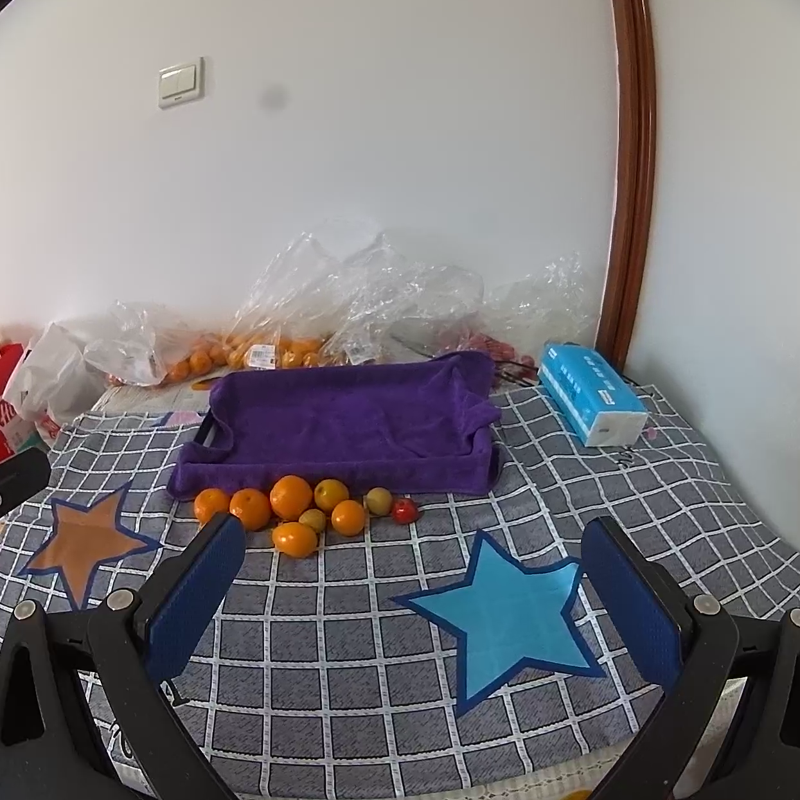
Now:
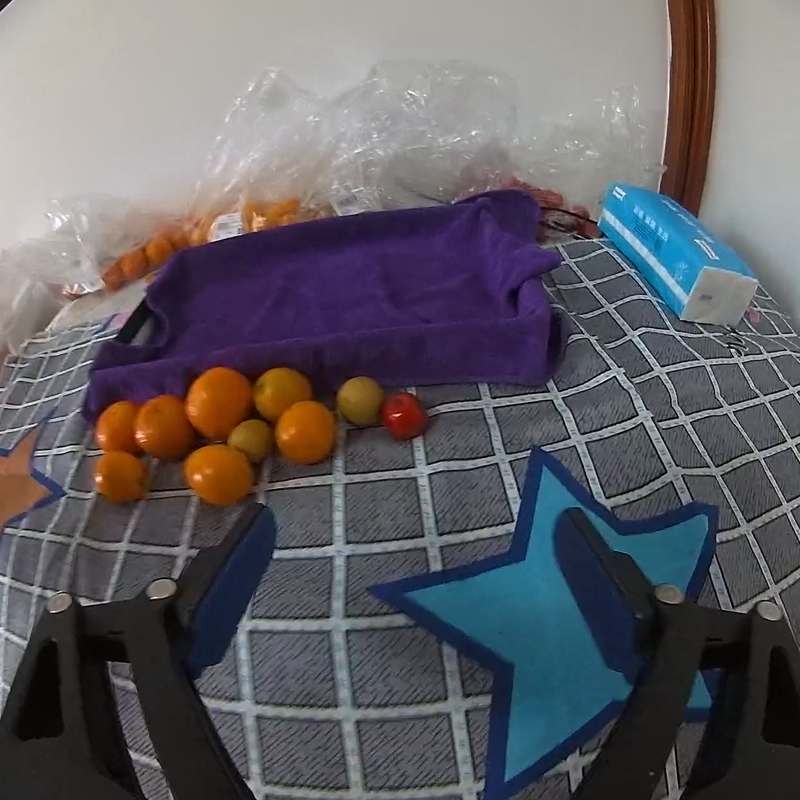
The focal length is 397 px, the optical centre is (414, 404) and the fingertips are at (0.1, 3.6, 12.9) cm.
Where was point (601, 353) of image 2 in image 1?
[523, 474]
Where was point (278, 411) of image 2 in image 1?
[332, 505]
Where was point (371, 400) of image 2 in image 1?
[385, 501]
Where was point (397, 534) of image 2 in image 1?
[402, 573]
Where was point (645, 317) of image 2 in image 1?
[558, 448]
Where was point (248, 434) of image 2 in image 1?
[312, 517]
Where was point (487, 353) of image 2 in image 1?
[451, 476]
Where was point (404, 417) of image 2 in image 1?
[405, 511]
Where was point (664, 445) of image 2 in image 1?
[554, 527]
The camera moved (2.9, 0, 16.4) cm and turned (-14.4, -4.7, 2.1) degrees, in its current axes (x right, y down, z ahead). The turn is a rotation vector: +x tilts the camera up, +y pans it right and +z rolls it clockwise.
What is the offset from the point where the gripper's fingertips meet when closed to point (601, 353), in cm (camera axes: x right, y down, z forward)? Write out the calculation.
Same point in image 1: (523, 474)
Lens distortion: too large to triangulate
Depth ≈ 23.2 cm
Right of the camera ≈ 12.0 cm
Down from the camera ≈ -3.3 cm
From the fingertips = (right, down, depth) − fingertips = (12.0, -3.3, 23.2) − (0.1, 3.6, 12.9) = (11.9, -6.9, 10.3) cm
Would closing now pinch that exact spot? no
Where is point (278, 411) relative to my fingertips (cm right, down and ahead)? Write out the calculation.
Same point in image 1: (332, 505)
Lens distortion: small
With the camera's turn undone = (332, 505) rotated by (14.4, 4.7, -2.1) degrees = (369, 405)
Disparity in x = 369 − 278 = 91 px
Pixels from centre = 369 − 414 = -45 px
Depth = (focal length × move right − pixels from centre × move ahead) / disparity = (397 × 2.9 − (-45) × 16.4) / 91 = (1151.3 − (-738)) / 91 = 1889.3 / 91 = 20.8 cm
Right of the camera ≈ -7.4 cm
Down from the camera ≈ 0.4 cm
From the fingertips = (right, down, depth) − fingertips = (-7.4, 0.4, 20.8) − (0.1, 3.6, 12.9) = (-7.5, -3.2, 7.9) cm
Would closing now pinch that exact spot? no
